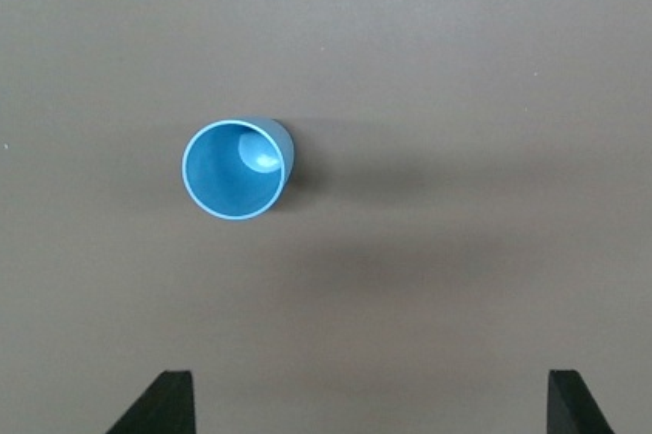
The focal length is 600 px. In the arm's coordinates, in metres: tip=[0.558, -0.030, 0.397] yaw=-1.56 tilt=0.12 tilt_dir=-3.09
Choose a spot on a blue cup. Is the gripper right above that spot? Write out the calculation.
Blue cup: pixel (240, 158)
Spot straight below the gripper: (397, 133)
Offset right in the picture ≈ -0.141 m
Offset up in the picture ≈ -0.015 m
Picture right, in the arm's axes = (cos(yaw), sin(yaw)) = (cos(-1.56), sin(-1.56)) = (0.011, -1.000)
Picture up, in the arm's axes = (-sin(yaw), cos(yaw)) = (1.000, 0.011)
Move = offset right × picture right + offset up × picture up = -0.141 × (0.011, -1.000) + (-0.015) × (1.000, 0.011) = (-0.017, 0.141) m
Target = tip + move = (0.558, -0.030) + (-0.017, 0.141) = (0.541, 0.111) m
Distance to move = √((-0.017)² + 0.141²) = 0.142 m
Lined up (within 0.02 m)? 0.142 ≥ 0.02, so no
